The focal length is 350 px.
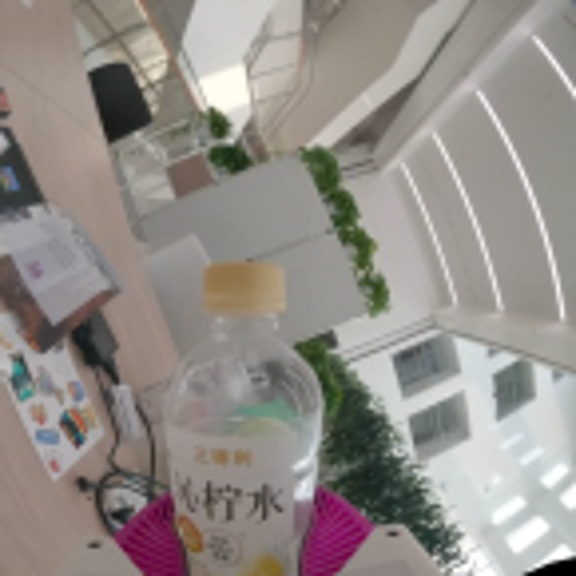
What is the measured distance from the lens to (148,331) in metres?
0.751

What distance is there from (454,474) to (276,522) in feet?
23.301

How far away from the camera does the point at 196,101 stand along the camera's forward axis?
15.069 feet

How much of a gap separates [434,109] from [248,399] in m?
7.135

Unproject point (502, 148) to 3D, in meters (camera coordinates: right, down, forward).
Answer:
(3.731, -2.554, 4.701)

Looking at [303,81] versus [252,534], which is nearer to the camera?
[252,534]

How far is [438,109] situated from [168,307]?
6.659 m

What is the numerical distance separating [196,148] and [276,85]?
10.945 feet

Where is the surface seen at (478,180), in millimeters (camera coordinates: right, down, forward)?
(3725, -2220, 5756)

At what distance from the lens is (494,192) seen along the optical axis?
17.751 feet

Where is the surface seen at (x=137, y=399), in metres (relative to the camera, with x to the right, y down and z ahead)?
(-0.259, 0.187, 0.538)

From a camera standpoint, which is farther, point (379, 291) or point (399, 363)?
point (399, 363)

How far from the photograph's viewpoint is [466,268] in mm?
7041

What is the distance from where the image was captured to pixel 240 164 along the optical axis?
3.222 meters

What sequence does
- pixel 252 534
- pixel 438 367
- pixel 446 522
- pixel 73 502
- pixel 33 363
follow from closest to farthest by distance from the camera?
pixel 252 534 < pixel 73 502 < pixel 33 363 < pixel 446 522 < pixel 438 367

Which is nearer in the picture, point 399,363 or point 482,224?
point 482,224

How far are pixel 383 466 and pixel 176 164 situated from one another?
378.1cm

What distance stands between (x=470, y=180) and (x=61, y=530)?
291.54 inches

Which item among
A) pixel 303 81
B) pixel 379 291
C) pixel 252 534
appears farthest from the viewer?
pixel 303 81

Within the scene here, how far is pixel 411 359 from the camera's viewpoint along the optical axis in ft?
23.933

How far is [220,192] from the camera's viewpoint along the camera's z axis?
3002 millimetres

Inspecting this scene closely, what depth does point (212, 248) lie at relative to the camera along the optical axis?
2978mm

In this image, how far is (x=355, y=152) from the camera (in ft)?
26.964
